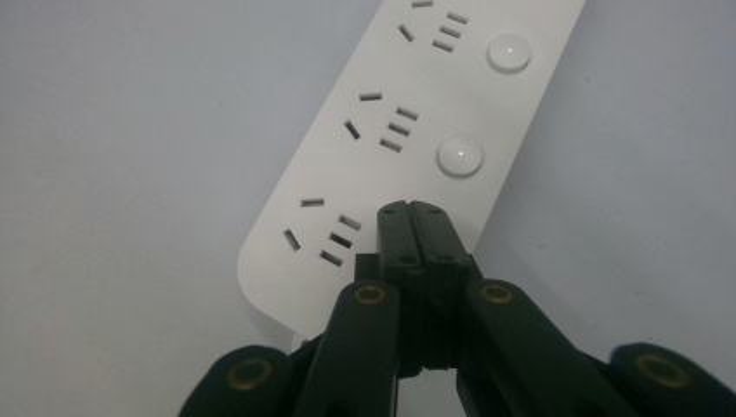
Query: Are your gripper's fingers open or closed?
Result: Closed together
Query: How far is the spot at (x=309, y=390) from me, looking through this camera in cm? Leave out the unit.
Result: 4.9
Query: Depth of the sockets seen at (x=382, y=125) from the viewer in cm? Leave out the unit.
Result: 12.8
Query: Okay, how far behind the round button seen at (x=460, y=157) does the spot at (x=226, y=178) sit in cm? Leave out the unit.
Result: 3.9
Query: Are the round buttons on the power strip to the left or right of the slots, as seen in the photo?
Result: Right
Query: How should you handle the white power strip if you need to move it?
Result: Grip it gently by its outer edges and keep your fingers out of the slots.
